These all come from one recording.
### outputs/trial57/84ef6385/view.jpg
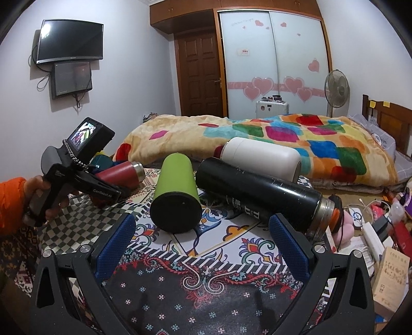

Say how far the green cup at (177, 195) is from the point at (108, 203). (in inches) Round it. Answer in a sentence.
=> That's roughly 7 inches.
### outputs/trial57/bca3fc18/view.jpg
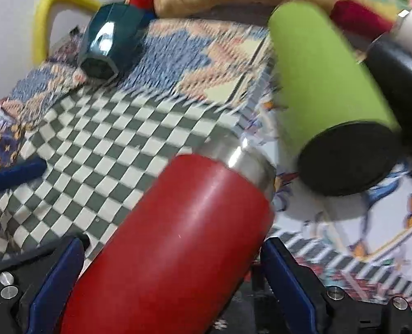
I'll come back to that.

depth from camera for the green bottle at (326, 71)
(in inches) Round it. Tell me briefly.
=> Depth: 5 inches.
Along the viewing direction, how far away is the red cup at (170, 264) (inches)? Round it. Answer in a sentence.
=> The camera is 4 inches from the red cup at (170, 264).
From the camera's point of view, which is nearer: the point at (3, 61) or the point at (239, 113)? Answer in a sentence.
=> The point at (239, 113) sits closer.
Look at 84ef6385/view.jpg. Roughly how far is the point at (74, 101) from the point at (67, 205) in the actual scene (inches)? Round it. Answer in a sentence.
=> My estimate is 51 inches.
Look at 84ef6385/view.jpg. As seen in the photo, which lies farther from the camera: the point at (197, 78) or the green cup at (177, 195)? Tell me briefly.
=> The point at (197, 78), I'd say.
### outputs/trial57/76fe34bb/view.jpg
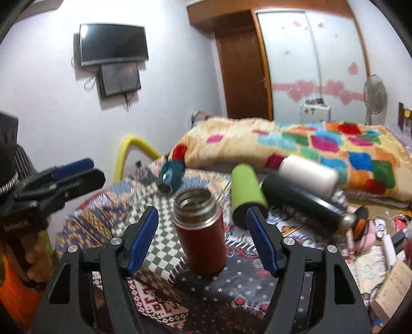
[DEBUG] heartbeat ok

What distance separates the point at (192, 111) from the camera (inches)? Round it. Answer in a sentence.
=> It's about 83 inches away.
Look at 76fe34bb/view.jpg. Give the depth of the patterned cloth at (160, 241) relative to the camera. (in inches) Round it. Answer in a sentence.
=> It's about 11 inches away.
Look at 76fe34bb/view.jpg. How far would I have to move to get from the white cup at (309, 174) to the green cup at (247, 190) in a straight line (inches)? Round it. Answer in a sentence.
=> I'd say 5 inches.
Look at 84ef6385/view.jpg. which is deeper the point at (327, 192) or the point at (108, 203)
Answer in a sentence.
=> The point at (327, 192), it's more distant.
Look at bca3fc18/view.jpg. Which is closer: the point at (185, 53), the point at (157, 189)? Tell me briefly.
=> Should be the point at (157, 189).
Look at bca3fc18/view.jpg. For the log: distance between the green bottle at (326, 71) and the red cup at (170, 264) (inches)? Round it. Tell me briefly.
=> Just about 5 inches.
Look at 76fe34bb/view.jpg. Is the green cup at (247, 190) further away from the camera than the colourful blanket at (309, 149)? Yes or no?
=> No
